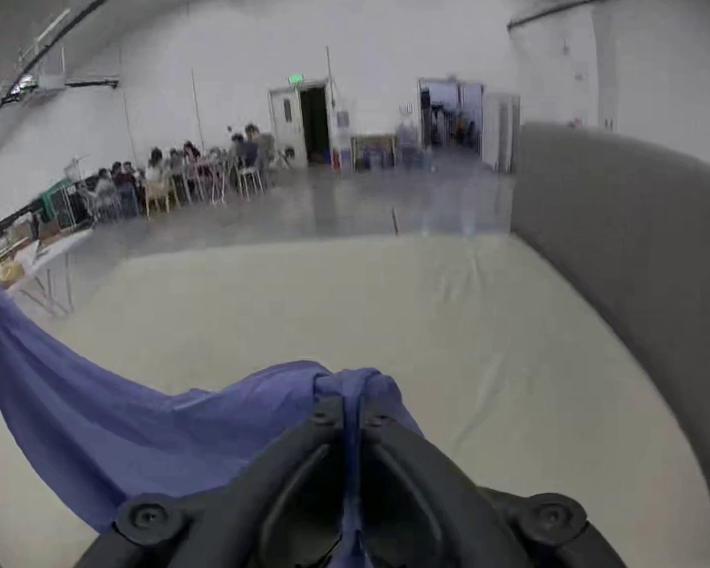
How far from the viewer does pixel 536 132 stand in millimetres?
844

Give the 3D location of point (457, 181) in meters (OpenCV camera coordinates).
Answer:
(1.894, -1.890, 4.810)

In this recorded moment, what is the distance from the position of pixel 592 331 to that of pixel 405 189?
4.045 m

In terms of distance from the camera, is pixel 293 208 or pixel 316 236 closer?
pixel 316 236

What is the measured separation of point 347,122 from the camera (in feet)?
19.565

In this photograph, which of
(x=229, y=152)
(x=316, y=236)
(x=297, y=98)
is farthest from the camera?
(x=297, y=98)

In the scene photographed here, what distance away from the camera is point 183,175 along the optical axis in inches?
179.47

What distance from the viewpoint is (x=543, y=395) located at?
18.40 inches

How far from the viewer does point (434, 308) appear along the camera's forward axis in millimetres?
745

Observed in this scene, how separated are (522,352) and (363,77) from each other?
699.1cm

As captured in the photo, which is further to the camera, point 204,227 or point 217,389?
point 204,227

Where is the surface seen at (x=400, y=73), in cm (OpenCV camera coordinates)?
(109.2, -492.4, 540.5)

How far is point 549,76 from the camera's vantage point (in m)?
4.962

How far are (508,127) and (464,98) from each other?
65.29 inches

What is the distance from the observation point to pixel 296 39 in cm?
492.8

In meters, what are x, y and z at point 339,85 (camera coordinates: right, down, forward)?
(-0.343, -4.638, 5.594)

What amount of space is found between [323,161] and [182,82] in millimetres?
4489

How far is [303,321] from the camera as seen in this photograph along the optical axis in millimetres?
732

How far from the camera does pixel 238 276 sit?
0.972 metres

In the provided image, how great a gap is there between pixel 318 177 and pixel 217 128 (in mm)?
3272

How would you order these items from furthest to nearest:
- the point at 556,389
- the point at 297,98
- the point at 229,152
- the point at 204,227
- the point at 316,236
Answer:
the point at 297,98, the point at 229,152, the point at 204,227, the point at 316,236, the point at 556,389

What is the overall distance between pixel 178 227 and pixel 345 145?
4.297m

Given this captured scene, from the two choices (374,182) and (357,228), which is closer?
(357,228)
